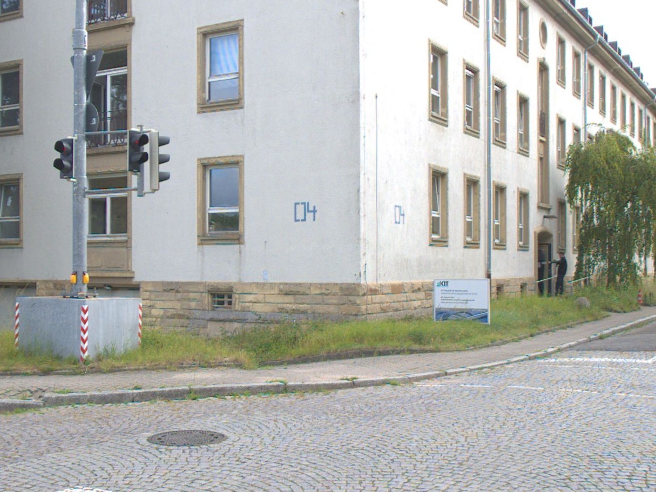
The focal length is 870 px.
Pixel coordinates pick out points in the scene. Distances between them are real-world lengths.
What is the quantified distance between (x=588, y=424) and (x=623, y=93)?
47.0 metres

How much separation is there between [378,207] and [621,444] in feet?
48.7

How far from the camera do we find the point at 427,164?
25447mm

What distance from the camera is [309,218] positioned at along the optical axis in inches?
872

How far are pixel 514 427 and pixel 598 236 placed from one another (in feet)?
102

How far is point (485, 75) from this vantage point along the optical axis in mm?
30053

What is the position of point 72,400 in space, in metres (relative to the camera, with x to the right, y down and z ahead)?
(-3.24, 1.88, 10.87)

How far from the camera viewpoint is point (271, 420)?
8.95 metres

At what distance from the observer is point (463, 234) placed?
27997 mm

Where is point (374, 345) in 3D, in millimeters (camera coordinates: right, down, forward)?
(936, 1902, 17608)

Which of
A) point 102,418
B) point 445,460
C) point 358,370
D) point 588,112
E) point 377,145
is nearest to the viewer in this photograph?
point 445,460

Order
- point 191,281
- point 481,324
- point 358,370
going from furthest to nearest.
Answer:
1. point 191,281
2. point 481,324
3. point 358,370

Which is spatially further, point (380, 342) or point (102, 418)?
point (380, 342)

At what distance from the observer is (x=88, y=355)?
503 inches

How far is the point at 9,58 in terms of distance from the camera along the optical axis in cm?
2744

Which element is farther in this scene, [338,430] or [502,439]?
[338,430]

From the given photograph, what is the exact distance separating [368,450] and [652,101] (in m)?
56.3

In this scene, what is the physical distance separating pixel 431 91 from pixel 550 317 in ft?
23.1

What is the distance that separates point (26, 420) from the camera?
360 inches

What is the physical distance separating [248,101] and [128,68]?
4417 mm

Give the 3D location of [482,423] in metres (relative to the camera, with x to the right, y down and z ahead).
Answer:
(1.53, 1.68, 8.81)

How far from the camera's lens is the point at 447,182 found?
26.7 meters

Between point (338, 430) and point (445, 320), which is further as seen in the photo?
point (445, 320)
